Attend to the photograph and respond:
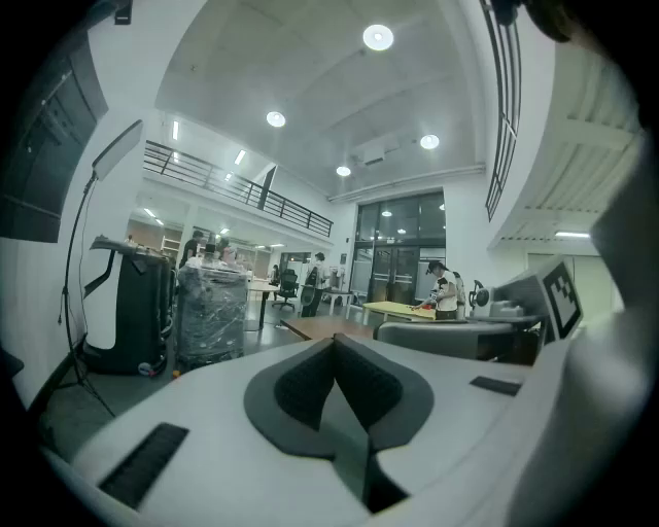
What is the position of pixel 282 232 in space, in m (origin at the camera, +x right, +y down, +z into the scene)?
(-1.674, -1.007, 5.082)

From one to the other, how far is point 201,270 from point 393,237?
5.61 m

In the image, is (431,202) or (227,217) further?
(431,202)

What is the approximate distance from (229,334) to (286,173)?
19.598 ft

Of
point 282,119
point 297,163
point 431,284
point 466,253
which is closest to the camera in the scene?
point 282,119

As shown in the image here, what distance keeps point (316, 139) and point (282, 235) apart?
11.946ft

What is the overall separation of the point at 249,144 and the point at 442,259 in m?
7.13

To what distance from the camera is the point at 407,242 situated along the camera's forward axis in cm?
503.8

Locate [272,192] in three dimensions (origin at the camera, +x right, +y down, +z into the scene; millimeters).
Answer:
(-2083, -2404, 4979)

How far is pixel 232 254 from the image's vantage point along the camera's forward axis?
136.0 cm

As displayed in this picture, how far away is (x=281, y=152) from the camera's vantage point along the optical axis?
474.4 centimetres

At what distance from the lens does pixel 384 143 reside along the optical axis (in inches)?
154.16

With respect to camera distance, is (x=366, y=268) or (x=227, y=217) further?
(x=366, y=268)

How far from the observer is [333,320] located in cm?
124.7

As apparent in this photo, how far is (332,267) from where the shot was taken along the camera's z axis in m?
6.43

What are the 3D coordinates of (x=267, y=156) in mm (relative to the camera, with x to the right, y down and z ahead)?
(-2215, -3584, 4506)

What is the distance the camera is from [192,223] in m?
3.10

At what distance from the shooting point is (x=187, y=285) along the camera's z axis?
91.1 cm

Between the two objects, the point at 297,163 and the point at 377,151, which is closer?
the point at 377,151

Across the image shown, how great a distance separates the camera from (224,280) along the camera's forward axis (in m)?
1.07

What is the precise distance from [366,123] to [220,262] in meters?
5.31

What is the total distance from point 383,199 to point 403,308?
15.749ft

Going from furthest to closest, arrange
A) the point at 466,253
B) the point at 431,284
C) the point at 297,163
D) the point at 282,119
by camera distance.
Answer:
the point at 297,163, the point at 431,284, the point at 466,253, the point at 282,119
